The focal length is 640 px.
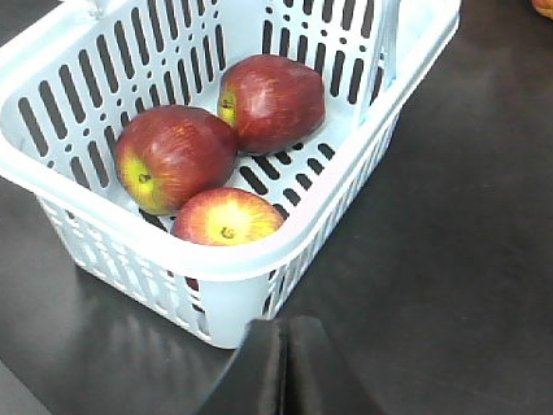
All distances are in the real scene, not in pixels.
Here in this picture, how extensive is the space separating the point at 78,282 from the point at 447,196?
268mm

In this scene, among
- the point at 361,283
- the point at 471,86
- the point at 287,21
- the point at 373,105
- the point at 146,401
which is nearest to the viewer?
the point at 373,105

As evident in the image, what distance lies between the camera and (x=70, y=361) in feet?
1.28

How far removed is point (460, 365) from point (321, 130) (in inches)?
7.99

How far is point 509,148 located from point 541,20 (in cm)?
17.2

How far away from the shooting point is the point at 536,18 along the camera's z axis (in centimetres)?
60.5

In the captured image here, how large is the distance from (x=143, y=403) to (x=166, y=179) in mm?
136

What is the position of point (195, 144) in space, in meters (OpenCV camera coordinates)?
(-0.052, -0.040, 0.413)

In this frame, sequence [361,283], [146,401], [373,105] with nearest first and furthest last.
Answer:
[373,105] < [146,401] < [361,283]

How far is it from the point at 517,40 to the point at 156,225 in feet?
1.23

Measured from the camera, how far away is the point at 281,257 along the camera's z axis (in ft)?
0.94

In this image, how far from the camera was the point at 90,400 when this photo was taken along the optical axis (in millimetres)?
377

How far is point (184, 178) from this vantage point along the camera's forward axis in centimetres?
40.9

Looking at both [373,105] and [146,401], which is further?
[146,401]

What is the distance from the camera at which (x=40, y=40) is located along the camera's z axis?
1.175ft

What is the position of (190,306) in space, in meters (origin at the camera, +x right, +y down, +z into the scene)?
(-0.048, 0.056, 0.358)

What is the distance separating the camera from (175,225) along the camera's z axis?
1.247ft

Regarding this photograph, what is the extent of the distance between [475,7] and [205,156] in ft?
1.14

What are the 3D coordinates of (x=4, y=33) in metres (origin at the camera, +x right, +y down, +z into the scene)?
(-0.240, -0.154, 0.577)

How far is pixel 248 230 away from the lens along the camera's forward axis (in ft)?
1.23

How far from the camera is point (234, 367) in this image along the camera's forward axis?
97mm

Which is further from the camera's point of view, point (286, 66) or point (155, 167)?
point (286, 66)

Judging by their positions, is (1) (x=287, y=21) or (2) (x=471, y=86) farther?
(2) (x=471, y=86)
